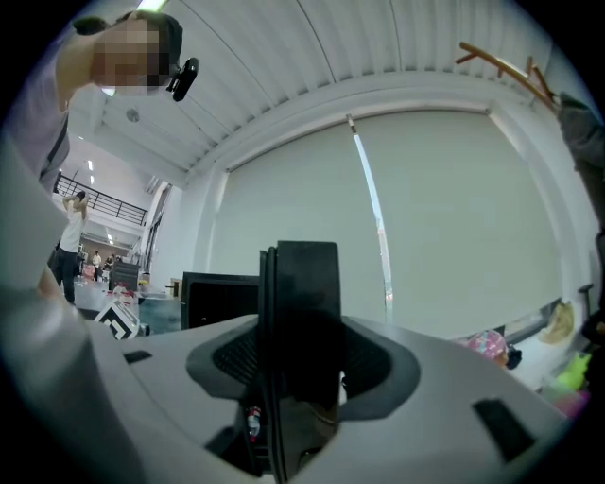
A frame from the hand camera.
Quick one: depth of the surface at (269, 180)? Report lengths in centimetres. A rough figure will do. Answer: 139 centimetres
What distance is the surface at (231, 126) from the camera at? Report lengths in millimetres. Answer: 1451 millimetres
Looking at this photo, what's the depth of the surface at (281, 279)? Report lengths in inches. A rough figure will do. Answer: 4 inches
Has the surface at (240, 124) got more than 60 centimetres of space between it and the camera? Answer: yes
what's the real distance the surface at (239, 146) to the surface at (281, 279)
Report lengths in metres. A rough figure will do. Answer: 2.08 metres
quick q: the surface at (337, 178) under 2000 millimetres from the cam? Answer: yes
